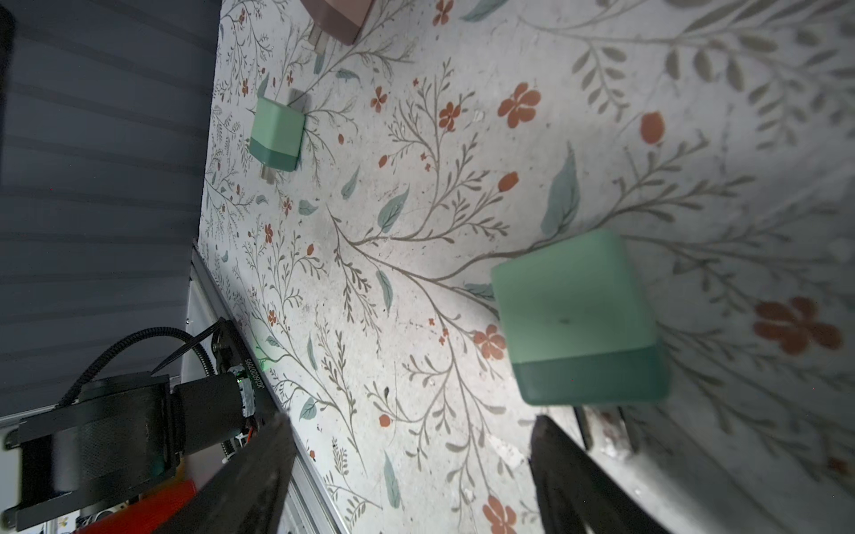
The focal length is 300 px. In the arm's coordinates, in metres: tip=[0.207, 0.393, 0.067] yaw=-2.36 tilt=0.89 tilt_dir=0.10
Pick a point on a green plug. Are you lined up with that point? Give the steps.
Green plug: pixel (573, 314)
Going straight down, the gripper lands at: (493, 382)
Offset right in the image ≈ 0.040 m
Offset up in the image ≈ 0.035 m
Image right, in the arm's axes = (cos(yaw), sin(yaw)) = (cos(-2.36), sin(-2.36)) = (-0.710, -0.704)
Image up, in the arm's axes = (-sin(yaw), cos(yaw)) = (0.704, -0.710)
Move = offset right · image right + offset up · image up = 0.040 · (-0.710, -0.704) + 0.035 · (0.704, -0.710) = (-0.004, -0.053) m
Target = tip + move = (0.207, 0.393) + (-0.004, -0.053) = (0.203, 0.340) m
Length of the move = √((-0.004)² + (-0.053)²) = 0.053 m
Lined up (within 0.02 m)? 0.053 ≥ 0.02, so no
